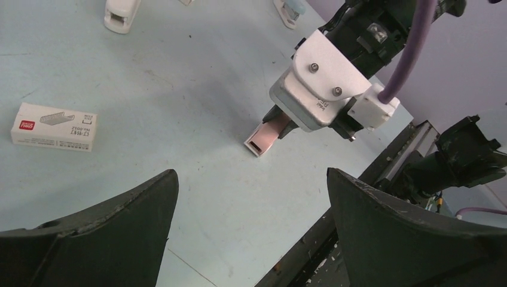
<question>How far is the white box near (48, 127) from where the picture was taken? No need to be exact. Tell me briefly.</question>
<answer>It's about 210mm away.</answer>
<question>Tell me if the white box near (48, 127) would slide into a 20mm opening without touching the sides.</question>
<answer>No.</answer>
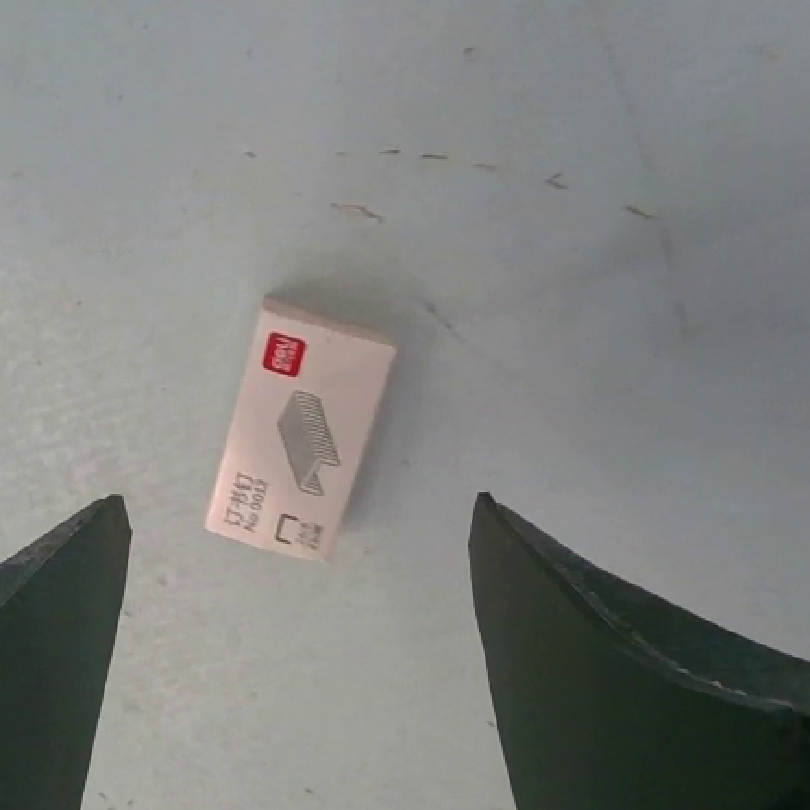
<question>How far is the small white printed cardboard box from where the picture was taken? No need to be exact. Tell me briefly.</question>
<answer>It's about 172mm away.</answer>
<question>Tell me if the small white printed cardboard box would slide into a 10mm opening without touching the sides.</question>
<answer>No.</answer>
